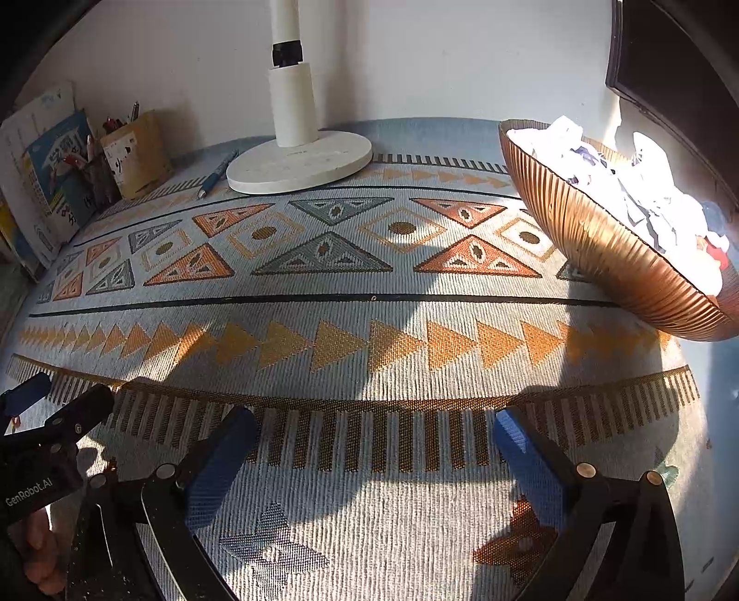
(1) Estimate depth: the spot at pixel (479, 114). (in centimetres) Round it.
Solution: 29 centimetres.
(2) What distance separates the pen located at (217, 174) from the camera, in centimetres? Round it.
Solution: 26 centimetres.
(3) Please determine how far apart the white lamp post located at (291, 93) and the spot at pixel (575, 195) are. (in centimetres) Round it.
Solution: 28 centimetres.
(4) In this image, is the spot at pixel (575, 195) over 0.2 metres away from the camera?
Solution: No.
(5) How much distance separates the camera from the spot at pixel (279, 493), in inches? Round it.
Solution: 4 inches.
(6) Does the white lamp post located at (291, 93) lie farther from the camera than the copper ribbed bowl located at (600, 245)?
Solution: Yes.
